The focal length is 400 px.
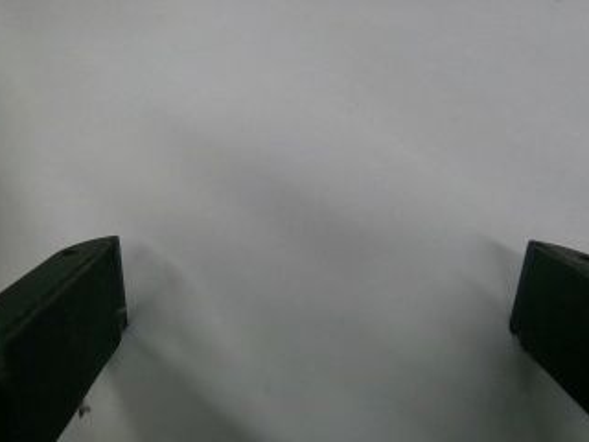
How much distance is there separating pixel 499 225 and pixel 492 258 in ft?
0.03

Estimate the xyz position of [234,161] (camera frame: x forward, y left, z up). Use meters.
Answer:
(0.117, 0.018, 0.018)

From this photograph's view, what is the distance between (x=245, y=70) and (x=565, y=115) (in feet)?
0.34

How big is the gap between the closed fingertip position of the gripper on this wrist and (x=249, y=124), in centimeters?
4.2

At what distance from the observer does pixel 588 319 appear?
69 millimetres

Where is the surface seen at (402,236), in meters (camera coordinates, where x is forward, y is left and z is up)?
(0.108, -0.029, -0.004)

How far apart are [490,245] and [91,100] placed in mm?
127

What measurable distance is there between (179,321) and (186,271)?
1.3 cm

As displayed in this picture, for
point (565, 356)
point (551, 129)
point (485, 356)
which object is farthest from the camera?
point (551, 129)

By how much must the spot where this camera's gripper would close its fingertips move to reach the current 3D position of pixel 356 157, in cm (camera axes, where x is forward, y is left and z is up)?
(0.6, -1.4, 2.5)

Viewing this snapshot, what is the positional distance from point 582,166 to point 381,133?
58 millimetres

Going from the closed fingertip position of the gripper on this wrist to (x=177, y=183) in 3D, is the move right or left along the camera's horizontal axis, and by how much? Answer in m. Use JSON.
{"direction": "left", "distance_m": 0.037}

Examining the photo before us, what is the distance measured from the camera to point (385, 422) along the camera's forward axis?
0.09m

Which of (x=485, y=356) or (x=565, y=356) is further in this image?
(x=485, y=356)

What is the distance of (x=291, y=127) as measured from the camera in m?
0.12

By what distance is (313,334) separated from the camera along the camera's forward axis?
9.6 cm

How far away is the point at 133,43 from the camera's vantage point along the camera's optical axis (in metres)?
0.14

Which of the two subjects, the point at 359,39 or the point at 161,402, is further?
the point at 359,39

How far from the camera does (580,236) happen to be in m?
0.11

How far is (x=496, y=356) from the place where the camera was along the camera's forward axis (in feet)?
0.31

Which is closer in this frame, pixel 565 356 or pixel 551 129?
pixel 565 356

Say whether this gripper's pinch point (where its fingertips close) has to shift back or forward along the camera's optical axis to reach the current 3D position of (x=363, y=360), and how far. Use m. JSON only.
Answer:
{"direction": "back", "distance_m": 0.018}

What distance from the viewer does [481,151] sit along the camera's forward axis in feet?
0.40

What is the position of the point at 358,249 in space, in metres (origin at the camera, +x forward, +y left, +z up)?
(0.106, -0.017, -0.007)

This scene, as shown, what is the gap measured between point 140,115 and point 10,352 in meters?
0.09

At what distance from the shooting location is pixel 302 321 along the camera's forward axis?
9.8cm

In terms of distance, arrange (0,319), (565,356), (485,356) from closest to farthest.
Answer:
1. (0,319)
2. (565,356)
3. (485,356)
